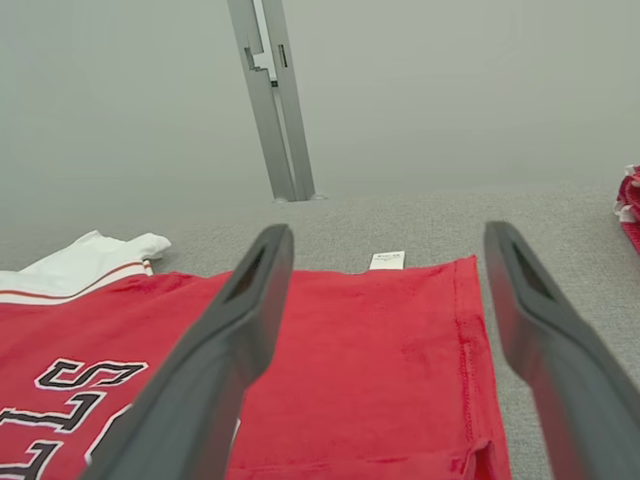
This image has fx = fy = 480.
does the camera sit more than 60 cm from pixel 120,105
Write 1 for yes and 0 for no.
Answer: 1
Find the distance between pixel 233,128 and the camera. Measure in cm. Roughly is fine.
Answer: approximately 83 cm
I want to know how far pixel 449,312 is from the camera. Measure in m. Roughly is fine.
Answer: approximately 0.30 m
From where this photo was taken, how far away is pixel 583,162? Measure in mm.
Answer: approximately 758 mm
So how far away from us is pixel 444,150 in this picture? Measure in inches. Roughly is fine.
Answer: approximately 31 in
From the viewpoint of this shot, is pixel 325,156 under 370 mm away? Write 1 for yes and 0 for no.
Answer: 0
